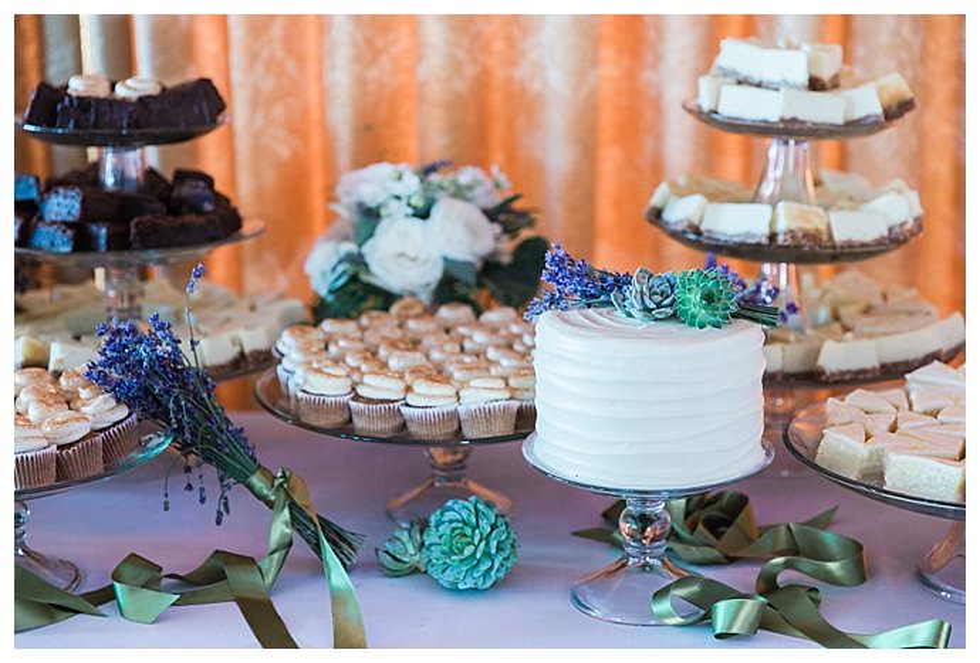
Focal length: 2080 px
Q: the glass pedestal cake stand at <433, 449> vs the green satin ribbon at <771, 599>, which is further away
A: glass pedestal cake stand
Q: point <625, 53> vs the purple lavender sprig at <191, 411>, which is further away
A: point <625, 53>
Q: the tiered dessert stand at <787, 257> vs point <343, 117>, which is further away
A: point <343, 117>
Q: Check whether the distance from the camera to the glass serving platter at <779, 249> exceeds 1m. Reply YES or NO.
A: YES
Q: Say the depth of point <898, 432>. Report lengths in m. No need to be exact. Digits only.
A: 1.9
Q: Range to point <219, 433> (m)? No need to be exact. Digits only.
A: 1.9
